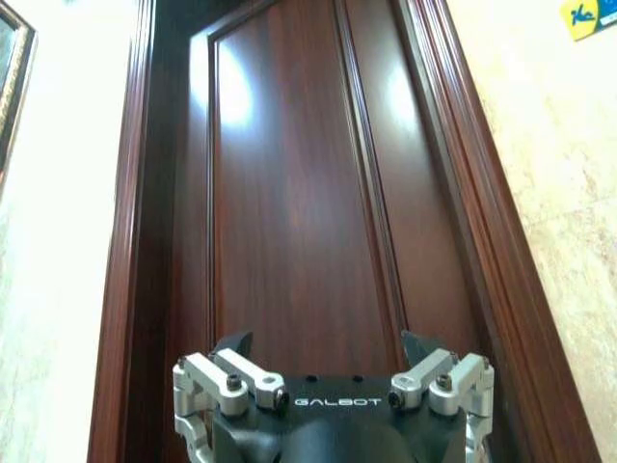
What's the camera's distance to the spot at pixel (x=391, y=346)?

458 mm

In this picture, how far from the camera is the spot at pixel (x=214, y=325)?

579 mm

Tell me the distance from the viewpoint to the spot at pixel (x=261, y=358).

525 mm

Quick check: how far is the spot at pixel (x=261, y=358) from the spot at pixel (x=214, y=325)?

113 mm

